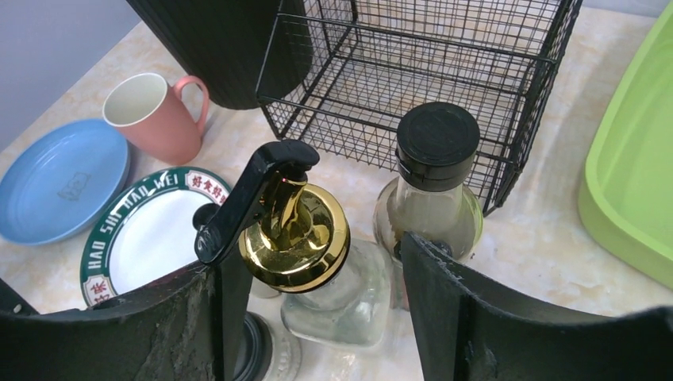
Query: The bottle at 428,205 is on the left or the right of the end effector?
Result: Right
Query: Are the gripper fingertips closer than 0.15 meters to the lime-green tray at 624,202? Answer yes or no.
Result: No
